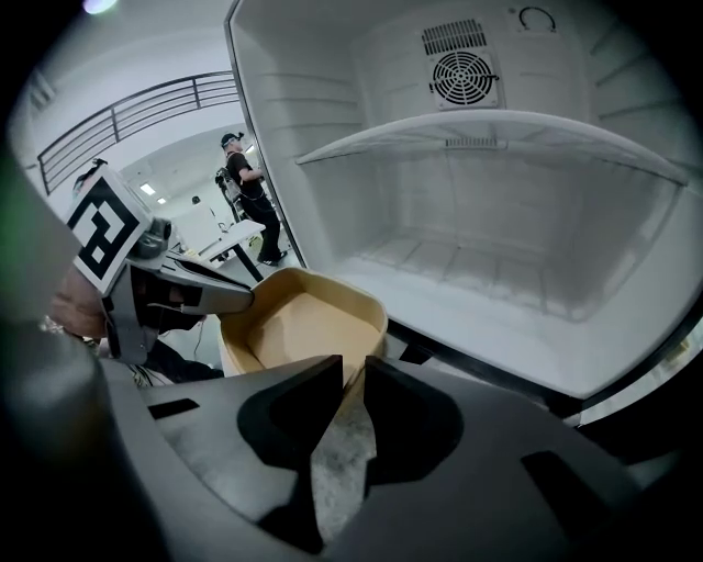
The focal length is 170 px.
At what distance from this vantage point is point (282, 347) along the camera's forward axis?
0.16m

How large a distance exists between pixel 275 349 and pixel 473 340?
7.81 inches

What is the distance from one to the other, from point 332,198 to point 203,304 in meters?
0.22

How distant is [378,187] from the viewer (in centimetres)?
30.2

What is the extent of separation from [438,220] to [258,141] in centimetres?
29.9

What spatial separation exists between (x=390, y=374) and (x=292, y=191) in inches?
8.91

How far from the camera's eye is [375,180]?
0.29m

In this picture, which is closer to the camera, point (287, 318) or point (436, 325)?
point (436, 325)

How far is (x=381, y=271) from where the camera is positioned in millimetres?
232

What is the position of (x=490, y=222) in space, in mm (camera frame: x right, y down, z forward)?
(217, -85, 209)

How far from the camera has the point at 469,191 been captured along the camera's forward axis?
208 mm

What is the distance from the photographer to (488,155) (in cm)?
15.9

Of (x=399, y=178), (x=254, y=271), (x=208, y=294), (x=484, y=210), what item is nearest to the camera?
(x=208, y=294)

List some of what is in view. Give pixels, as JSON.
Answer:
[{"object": "shelf", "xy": [494, 137]}]

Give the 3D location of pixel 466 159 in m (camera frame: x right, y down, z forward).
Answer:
(0.167, -0.170, 0.184)

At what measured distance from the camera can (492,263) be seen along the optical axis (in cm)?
18.9

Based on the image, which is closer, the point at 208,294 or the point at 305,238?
the point at 208,294

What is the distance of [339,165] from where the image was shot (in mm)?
231
